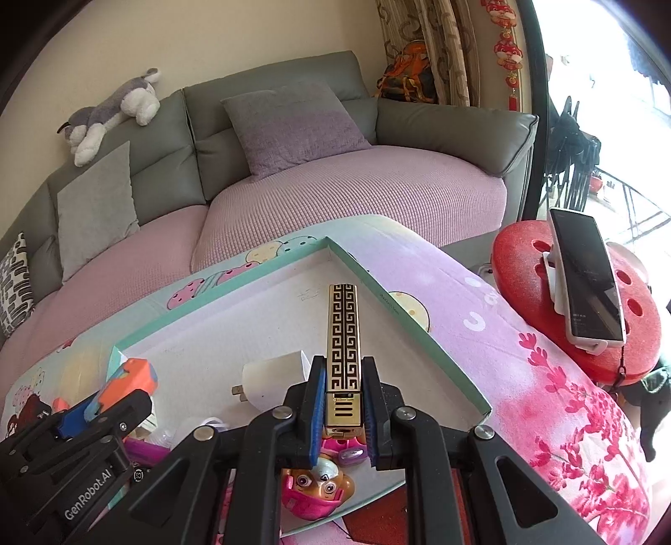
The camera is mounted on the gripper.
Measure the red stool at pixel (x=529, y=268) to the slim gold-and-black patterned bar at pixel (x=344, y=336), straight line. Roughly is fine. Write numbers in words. twenty-six centimetres
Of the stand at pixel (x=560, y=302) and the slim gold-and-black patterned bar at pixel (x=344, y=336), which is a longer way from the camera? the stand
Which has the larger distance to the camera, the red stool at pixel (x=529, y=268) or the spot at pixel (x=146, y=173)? the spot at pixel (x=146, y=173)
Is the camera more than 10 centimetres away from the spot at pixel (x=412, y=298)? yes
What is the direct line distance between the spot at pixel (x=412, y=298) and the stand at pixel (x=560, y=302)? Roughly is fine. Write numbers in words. fifteen centimetres
